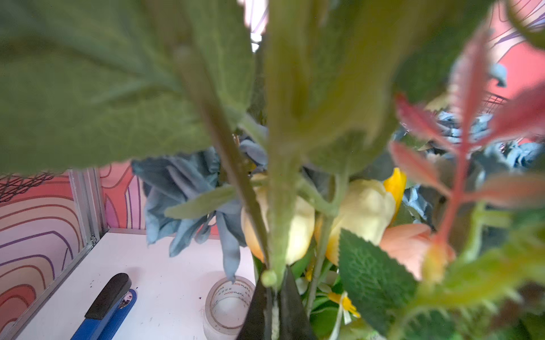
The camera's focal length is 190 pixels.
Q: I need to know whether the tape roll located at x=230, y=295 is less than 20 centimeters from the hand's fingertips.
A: No
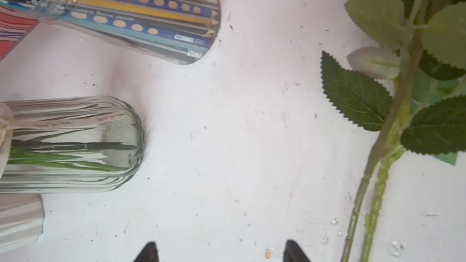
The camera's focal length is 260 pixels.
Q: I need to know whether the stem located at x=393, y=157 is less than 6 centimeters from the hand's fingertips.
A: No
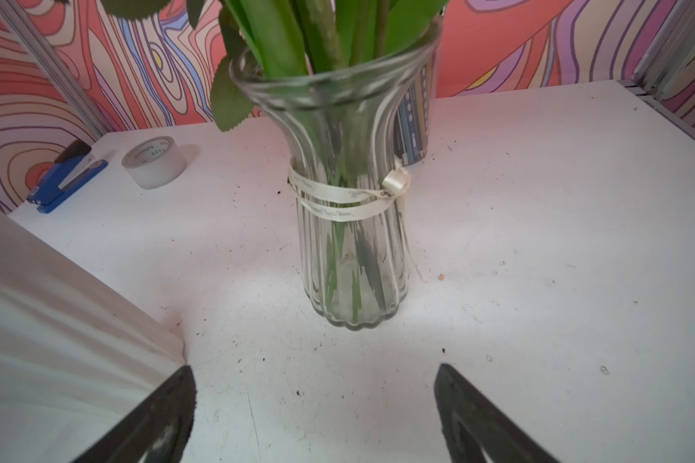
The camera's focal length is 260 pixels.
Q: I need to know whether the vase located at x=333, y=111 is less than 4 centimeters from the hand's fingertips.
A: No
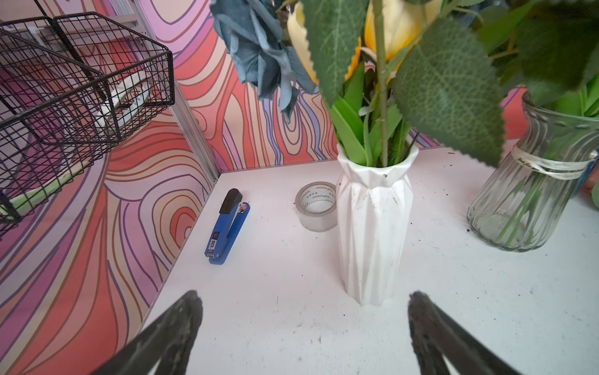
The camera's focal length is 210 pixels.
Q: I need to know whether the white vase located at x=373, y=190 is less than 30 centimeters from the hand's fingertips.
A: Yes
